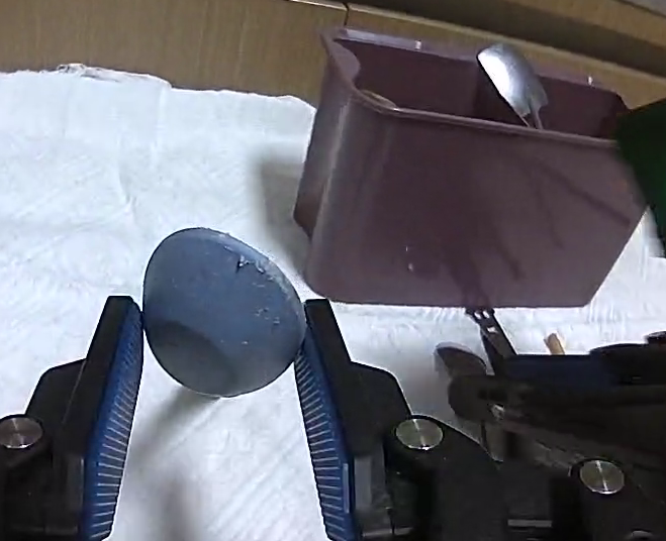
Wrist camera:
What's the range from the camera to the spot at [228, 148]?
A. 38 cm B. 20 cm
A
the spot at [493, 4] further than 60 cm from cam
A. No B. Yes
A
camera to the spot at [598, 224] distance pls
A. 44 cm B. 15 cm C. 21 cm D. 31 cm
D
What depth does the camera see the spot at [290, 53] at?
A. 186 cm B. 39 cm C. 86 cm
B
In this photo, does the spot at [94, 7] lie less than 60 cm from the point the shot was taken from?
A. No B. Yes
B
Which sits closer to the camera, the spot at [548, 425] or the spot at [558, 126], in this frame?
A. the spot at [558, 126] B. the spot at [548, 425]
B
